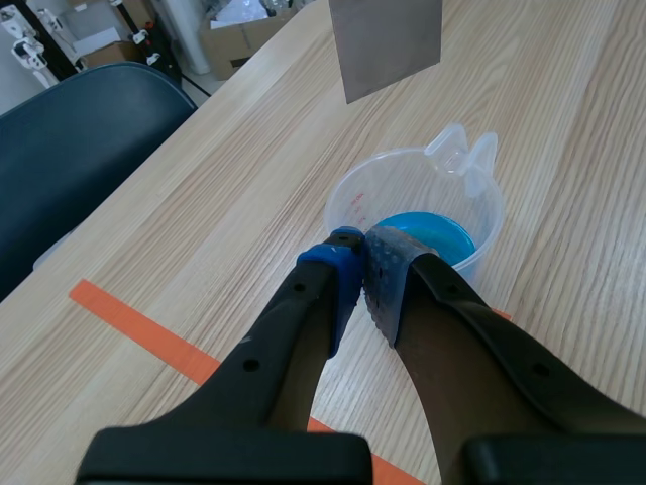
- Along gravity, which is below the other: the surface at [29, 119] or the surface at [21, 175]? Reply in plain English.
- It's the surface at [21, 175].
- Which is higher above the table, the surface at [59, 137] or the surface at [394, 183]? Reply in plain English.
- The surface at [394, 183] is higher.
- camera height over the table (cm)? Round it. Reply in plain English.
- It's 25 centimetres up.
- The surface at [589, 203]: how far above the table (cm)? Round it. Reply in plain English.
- It's 0 centimetres up.
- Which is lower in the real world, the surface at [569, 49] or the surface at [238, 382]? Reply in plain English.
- The surface at [569, 49] is lower.
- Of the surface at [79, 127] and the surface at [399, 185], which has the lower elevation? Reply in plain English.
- The surface at [79, 127] is lower.
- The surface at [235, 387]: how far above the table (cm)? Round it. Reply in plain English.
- It's 19 centimetres up.
